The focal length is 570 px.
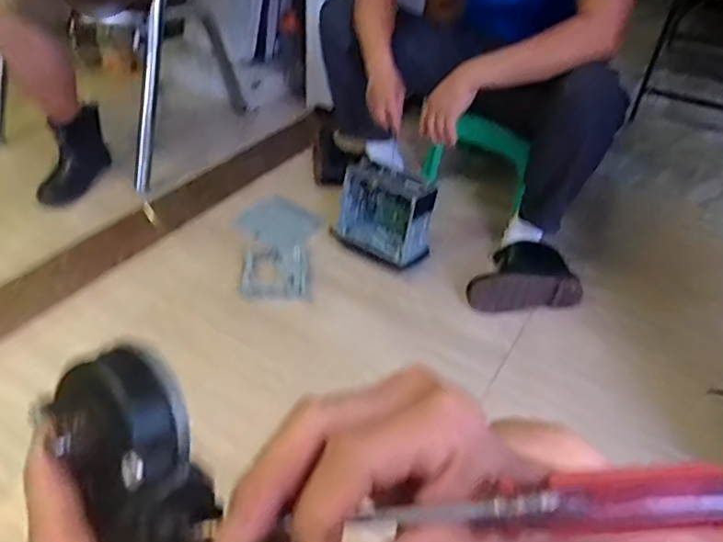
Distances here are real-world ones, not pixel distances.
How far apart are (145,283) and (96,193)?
1.163 feet

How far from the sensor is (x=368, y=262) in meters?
1.222

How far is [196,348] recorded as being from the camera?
103.2cm

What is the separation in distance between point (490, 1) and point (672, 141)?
0.707 meters

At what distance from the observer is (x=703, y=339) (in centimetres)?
108.0

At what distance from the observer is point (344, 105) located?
1.376m

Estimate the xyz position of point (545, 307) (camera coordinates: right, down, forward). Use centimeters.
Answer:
(36.1, 7.1, 111.3)

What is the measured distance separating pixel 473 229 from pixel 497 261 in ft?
0.319

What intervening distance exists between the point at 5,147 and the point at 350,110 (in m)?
0.902

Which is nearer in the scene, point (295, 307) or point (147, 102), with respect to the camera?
point (295, 307)

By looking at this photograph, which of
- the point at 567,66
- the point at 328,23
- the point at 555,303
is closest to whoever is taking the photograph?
the point at 567,66

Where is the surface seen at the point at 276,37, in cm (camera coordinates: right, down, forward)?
(-27.6, -76.0, 182.9)

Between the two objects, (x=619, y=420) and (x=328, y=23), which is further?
(x=328, y=23)

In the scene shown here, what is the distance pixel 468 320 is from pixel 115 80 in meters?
1.442

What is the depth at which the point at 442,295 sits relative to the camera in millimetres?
1175

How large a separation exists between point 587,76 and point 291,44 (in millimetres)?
1144

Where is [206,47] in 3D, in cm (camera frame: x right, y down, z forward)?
(-43.1, -62.3, 156.7)

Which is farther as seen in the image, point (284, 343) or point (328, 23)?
point (328, 23)

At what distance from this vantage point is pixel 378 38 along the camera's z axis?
3.680ft

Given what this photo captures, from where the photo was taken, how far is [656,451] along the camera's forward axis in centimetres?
96.8

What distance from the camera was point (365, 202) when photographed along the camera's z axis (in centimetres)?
124.1

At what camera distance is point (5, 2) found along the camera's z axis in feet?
3.606

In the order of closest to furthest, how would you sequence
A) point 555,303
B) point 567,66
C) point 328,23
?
point 567,66, point 555,303, point 328,23
